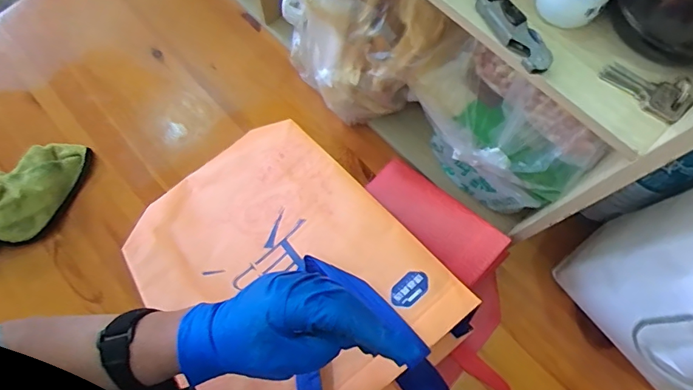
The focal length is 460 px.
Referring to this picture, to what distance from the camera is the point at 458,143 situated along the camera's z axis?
51.8 cm

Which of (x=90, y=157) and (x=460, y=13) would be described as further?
(x=90, y=157)

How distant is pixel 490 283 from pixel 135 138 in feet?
1.71

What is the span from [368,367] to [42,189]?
473 mm

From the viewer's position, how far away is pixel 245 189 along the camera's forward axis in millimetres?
568

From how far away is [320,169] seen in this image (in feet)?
1.76

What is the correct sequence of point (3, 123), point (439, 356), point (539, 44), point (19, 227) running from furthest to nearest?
point (3, 123) > point (19, 227) > point (439, 356) > point (539, 44)

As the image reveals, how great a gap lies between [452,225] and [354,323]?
0.28 meters

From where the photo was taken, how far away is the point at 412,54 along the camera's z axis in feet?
1.56

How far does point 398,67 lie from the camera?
1.576ft

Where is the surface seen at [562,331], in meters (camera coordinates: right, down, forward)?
(0.259, 0.164, 0.576)

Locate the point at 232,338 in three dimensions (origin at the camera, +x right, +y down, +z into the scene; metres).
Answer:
(-0.078, 0.098, 0.314)

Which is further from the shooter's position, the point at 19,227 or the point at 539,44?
the point at 19,227

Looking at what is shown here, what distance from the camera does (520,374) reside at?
562mm

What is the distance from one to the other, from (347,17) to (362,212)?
0.693 ft

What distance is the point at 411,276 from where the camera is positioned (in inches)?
17.73

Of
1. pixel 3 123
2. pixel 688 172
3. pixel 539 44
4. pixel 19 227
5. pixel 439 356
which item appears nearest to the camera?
pixel 539 44

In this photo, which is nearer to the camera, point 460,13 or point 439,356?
point 460,13

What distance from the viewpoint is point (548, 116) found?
451mm

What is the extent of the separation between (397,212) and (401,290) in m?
0.15

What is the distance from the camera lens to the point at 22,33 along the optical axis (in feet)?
2.21

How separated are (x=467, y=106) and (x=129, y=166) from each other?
453 mm

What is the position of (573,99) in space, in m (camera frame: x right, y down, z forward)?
(0.163, -0.069, 0.340)
